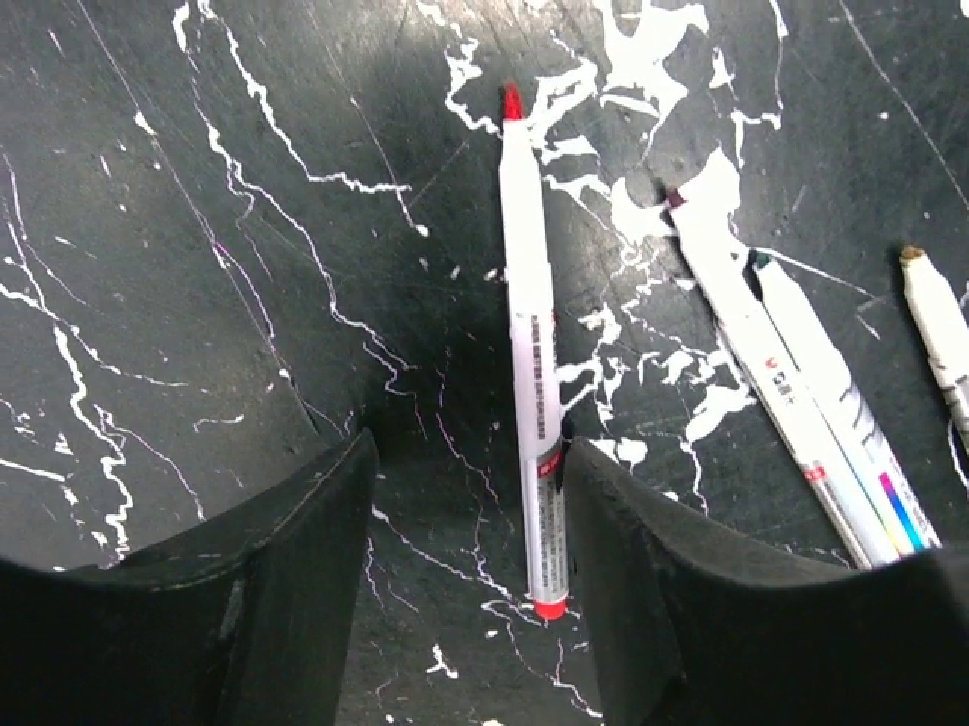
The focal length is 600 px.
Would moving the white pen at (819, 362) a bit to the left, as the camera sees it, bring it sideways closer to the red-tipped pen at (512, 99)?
Yes.
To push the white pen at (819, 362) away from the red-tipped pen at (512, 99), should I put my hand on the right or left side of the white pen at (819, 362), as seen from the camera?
Left.
